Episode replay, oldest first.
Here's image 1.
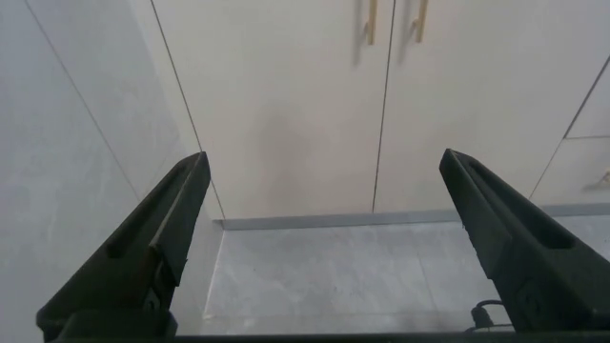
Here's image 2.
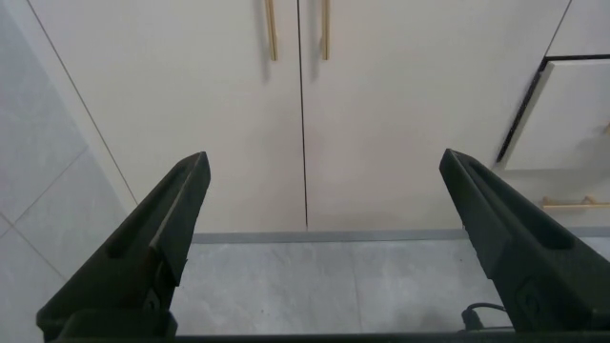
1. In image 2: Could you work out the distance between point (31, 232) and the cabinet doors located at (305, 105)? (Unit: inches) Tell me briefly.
About 19 in.
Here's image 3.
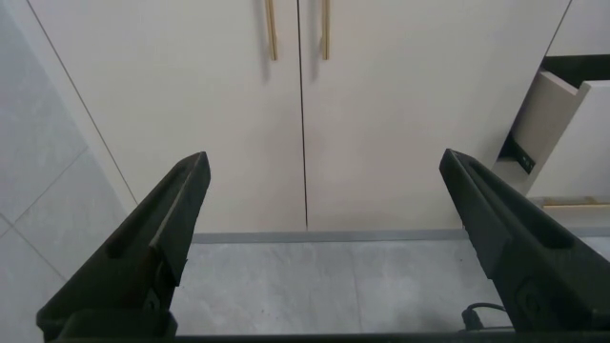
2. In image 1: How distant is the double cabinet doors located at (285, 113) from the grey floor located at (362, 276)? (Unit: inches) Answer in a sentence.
They're about 18 in apart.
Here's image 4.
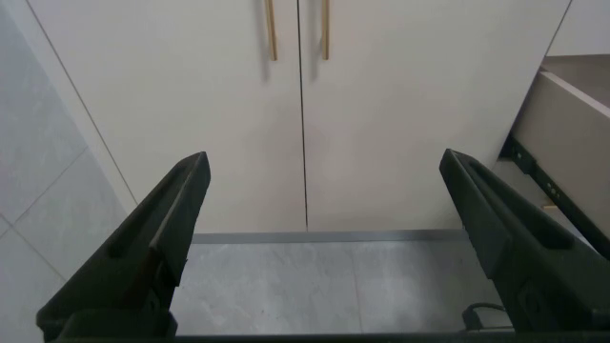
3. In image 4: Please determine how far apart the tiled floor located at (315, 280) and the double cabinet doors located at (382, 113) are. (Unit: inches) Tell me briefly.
approx 18 in
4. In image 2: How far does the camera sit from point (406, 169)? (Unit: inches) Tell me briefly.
Close to 25 in.
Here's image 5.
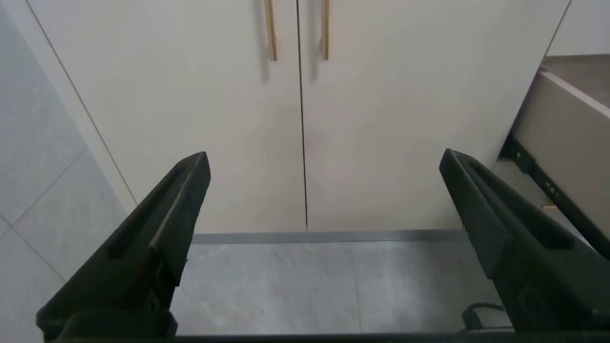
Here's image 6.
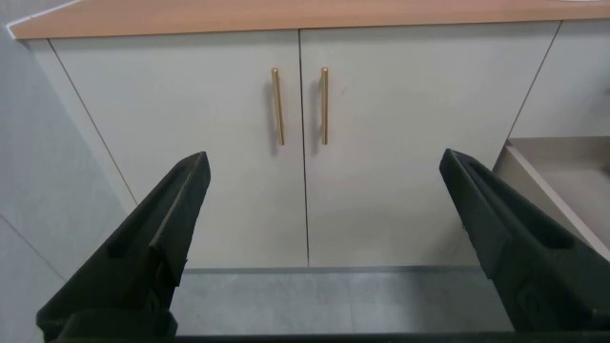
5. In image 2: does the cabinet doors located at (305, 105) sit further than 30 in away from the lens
nope
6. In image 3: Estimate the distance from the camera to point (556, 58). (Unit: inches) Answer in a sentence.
Its depth is about 20 in.
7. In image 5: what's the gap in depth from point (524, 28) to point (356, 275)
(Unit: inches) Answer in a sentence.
My estimate is 13 in.
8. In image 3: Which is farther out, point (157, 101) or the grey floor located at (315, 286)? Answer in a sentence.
The grey floor located at (315, 286) lies farther out.
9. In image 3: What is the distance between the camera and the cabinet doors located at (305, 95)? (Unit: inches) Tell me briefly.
Estimated at 21 in.
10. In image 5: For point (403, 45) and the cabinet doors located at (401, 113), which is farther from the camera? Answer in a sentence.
The more distant is the cabinet doors located at (401, 113).
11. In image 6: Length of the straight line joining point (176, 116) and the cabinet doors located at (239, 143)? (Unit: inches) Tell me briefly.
About 5 in apart.
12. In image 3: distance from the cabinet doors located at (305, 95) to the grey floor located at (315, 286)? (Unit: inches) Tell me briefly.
About 19 in.
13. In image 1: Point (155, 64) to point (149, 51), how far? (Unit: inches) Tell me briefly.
1 in
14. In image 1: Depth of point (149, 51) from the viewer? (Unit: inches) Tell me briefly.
Close to 21 in.
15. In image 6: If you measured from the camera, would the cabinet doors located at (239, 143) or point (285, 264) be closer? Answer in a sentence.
The cabinet doors located at (239, 143) are closer.
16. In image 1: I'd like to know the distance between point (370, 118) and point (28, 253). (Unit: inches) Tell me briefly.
Approximately 22 in.
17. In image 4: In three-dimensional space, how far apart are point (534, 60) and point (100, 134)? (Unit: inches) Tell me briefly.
Just about 30 in.
